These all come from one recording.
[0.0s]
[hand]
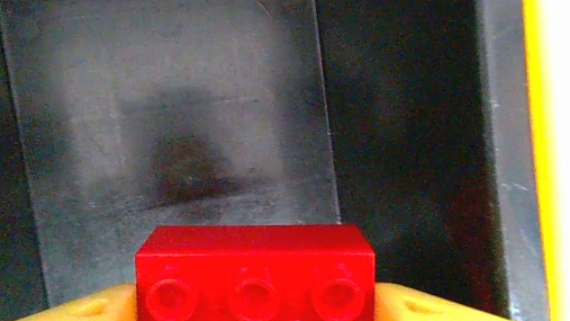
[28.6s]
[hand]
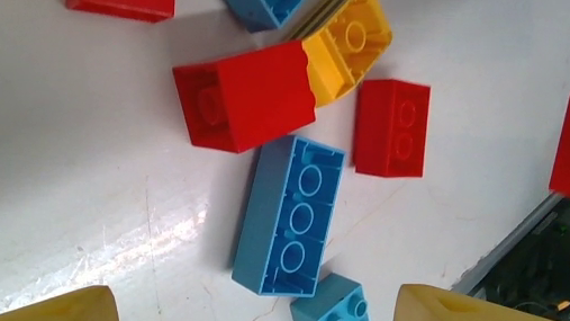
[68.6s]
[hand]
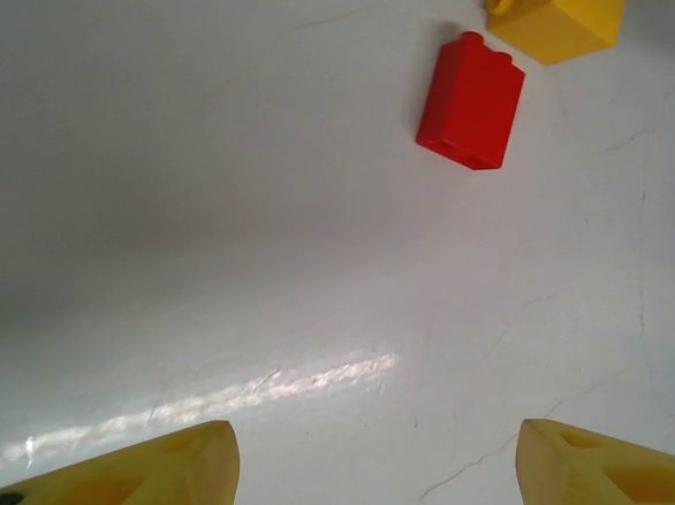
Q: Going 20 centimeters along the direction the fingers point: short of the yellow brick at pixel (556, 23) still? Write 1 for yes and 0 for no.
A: 0
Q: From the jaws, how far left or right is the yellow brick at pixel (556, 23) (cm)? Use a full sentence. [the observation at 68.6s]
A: The side-to-side move that centers the gripper on the yellow brick at pixel (556, 23) is 6.6 centimeters right.
